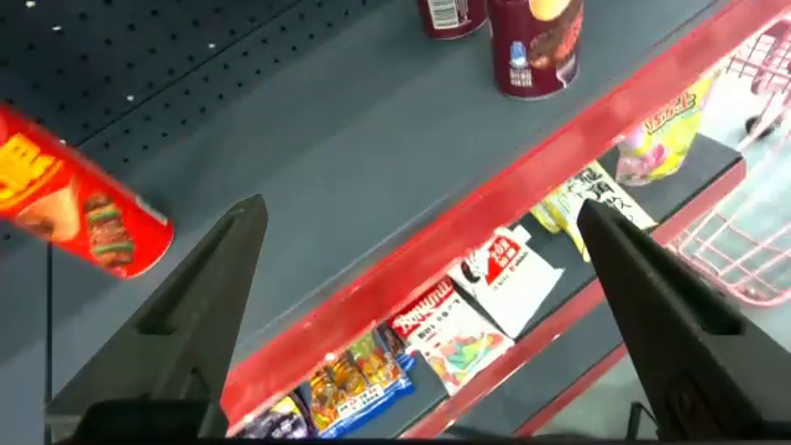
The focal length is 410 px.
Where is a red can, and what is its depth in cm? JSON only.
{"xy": [80, 198], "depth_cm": 28.9}
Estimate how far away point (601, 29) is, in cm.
33.4
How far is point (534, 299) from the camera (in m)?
0.641
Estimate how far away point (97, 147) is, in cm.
41.5
